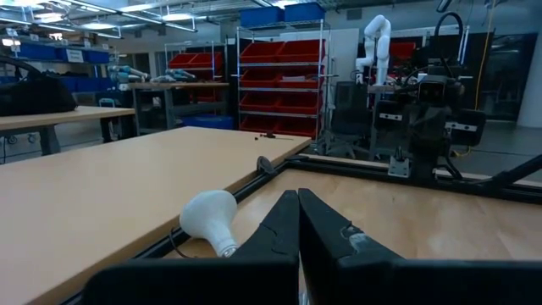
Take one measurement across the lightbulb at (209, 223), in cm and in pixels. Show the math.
Physical size ≈ 7.6 cm
Opposite edges: (180, 223), (230, 223)
Size in the image = 230 - 180 = 50 px
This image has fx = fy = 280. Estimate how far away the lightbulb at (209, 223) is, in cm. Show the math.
Distance from the camera = focal length * physical size / size in the image = 280 * 7.6 / 50 = 42.6 cm
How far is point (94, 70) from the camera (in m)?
4.541
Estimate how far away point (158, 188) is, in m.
0.650
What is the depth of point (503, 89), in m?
4.837
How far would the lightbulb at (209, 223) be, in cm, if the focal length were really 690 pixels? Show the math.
Distance from the camera = focal length * physical size / size in the image = 690 * 7.6 / 50 = 104.9 cm
